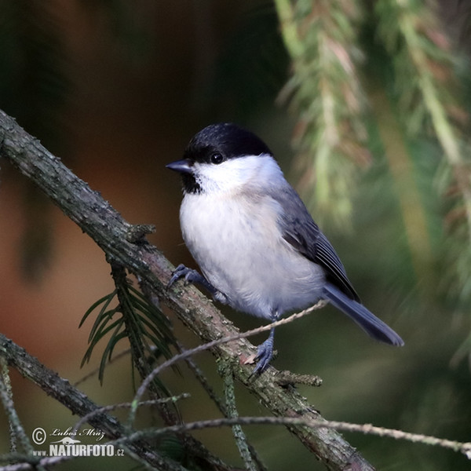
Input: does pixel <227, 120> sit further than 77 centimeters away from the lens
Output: No.
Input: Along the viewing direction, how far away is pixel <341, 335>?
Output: 40.0 centimeters.
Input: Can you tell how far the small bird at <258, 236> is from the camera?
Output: 36.4 centimeters.
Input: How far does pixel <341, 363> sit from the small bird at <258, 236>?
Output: 5.9 centimeters.
